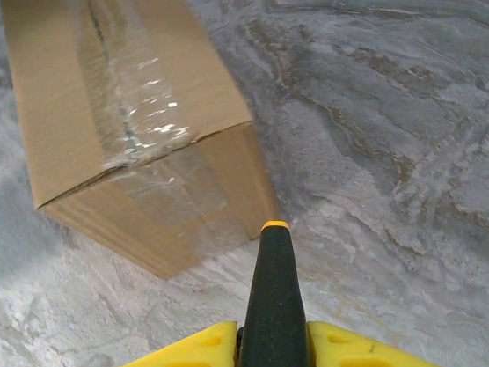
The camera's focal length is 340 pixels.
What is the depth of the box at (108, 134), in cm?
20.6
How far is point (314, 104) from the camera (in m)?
0.402
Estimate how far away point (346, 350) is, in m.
0.074
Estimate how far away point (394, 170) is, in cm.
35.3
